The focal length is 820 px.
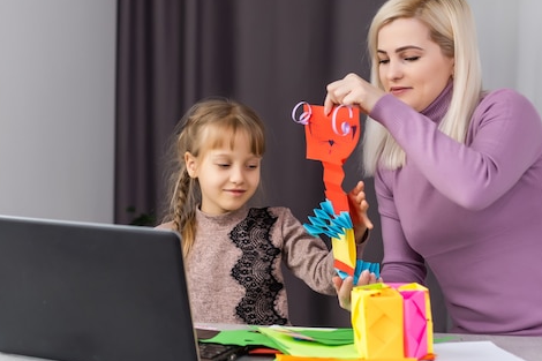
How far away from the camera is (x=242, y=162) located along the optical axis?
1936mm

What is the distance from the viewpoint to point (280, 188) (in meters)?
2.74

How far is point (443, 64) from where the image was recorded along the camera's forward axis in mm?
1820

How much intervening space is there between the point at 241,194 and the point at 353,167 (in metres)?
0.84

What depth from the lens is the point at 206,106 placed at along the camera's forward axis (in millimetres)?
2081

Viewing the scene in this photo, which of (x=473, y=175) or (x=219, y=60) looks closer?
(x=473, y=175)

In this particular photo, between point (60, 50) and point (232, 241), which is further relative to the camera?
point (60, 50)

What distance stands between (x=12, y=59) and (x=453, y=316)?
126cm

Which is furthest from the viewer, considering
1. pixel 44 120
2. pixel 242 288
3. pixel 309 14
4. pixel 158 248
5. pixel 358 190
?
pixel 309 14

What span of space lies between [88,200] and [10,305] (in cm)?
147

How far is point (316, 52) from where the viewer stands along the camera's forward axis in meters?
2.71

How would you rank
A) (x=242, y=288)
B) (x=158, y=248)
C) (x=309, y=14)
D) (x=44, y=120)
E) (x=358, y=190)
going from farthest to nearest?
(x=309, y=14)
(x=44, y=120)
(x=242, y=288)
(x=358, y=190)
(x=158, y=248)

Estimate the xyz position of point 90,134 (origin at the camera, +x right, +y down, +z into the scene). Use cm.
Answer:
(-58, -15, 262)

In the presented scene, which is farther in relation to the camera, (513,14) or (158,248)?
(513,14)

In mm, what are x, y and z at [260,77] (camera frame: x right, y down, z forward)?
(-37, -345, 2743)

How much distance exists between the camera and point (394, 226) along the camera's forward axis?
195cm

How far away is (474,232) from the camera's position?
1.76m

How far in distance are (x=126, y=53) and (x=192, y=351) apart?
6.12 ft

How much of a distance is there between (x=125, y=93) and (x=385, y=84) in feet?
3.83

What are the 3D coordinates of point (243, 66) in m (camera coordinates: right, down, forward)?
(-0.09, -0.38, 2.74)

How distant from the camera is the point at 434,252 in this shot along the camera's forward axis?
1840mm

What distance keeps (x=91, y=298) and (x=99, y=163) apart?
165 cm

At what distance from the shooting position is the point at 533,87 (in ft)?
8.43
